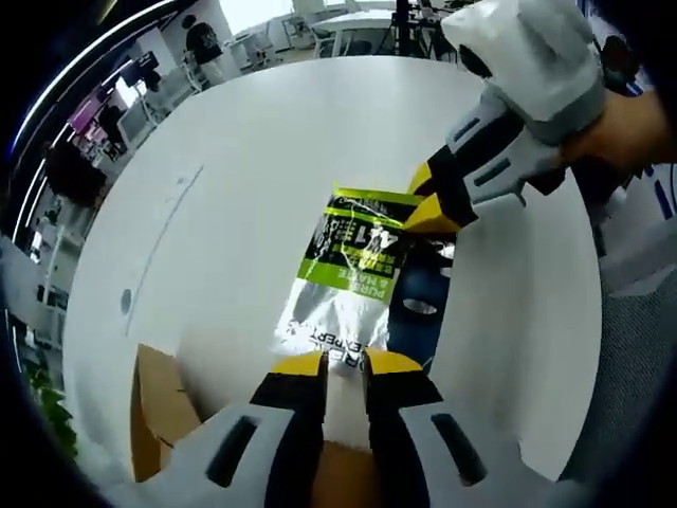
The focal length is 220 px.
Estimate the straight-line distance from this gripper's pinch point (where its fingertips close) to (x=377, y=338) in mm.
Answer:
38

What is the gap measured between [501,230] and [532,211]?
5.7cm

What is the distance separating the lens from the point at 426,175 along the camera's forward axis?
15.8cm

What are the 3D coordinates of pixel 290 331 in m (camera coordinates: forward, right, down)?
(0.163, -0.044, 0.062)

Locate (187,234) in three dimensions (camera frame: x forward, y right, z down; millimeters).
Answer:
(227, -198, -22)

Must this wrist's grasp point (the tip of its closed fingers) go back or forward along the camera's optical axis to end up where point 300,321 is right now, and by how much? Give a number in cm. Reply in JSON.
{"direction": "forward", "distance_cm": 4.1}

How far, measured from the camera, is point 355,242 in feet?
0.61

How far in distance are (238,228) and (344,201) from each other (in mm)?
114

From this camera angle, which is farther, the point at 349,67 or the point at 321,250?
the point at 349,67

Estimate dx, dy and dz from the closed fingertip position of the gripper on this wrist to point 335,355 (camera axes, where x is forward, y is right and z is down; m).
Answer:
(0.027, -0.005, 0.024)

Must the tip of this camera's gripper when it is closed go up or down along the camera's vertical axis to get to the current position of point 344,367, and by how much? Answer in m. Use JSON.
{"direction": "down", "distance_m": 0.033}

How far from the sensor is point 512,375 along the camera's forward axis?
0.394 ft

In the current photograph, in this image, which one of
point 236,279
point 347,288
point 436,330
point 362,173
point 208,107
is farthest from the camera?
point 208,107

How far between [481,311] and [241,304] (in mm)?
201

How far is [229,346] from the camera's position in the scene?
0.539 ft

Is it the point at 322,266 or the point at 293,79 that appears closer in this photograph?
the point at 322,266

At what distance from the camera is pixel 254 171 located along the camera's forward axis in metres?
0.25

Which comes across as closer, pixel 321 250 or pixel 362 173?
pixel 321 250

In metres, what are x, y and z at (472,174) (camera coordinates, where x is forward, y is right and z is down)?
(0.117, 0.078, -0.049)

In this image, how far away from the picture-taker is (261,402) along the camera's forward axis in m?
0.06

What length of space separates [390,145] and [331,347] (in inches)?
8.53

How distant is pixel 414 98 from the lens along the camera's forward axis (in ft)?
0.91

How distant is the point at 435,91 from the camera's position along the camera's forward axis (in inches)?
11.19

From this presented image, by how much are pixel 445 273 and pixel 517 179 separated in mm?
94

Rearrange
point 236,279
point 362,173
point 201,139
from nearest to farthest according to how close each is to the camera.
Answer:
point 236,279 → point 362,173 → point 201,139

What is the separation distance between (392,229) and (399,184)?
53mm

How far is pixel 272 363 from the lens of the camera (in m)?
0.15
